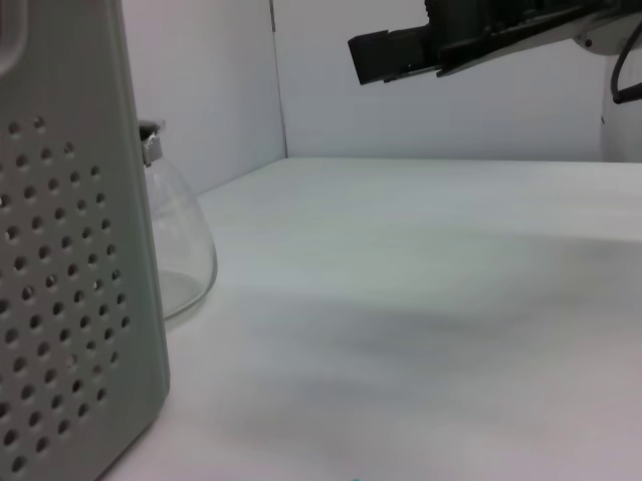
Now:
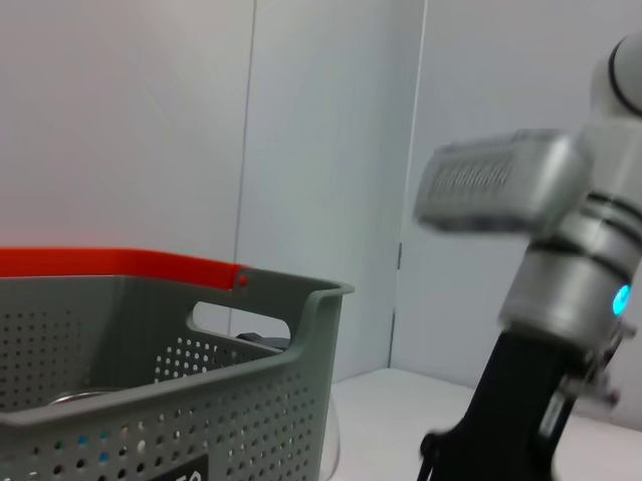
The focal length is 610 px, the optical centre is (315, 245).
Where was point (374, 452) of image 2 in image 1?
[271, 248]
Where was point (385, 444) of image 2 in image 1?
[285, 236]
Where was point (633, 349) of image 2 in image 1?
[564, 66]
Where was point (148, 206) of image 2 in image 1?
out of view
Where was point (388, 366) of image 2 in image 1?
[285, 156]
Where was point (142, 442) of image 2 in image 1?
out of view
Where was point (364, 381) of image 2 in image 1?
[257, 176]
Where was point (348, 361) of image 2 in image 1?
[232, 155]
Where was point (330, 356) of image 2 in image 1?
[112, 87]
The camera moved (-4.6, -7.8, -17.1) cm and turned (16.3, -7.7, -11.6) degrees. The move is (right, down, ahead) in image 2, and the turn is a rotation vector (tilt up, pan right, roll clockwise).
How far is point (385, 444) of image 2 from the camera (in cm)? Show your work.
Match in image 1: (285, 236)
Lens distortion: small
Corrected for the turn = (285, 236) rotated by (-16.3, 7.7, 11.6) degrees = (352, 415)
Parallax in x = 352 - 385 = -33 px
Pixels from centre = 352 - 315 = 37 px
Depth = (focal length · move right - pixels from centre · move ahead) / parallax = (610 · (-4.6) - 37 · (-17.1)) / (-33) = (-2806 - (-632.7)) / (-33) = -2173.3 / (-33) = 65.9 cm
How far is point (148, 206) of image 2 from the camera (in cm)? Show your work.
Match in image 1: out of view, so can't triangulate
Depth ≈ 58.7 cm
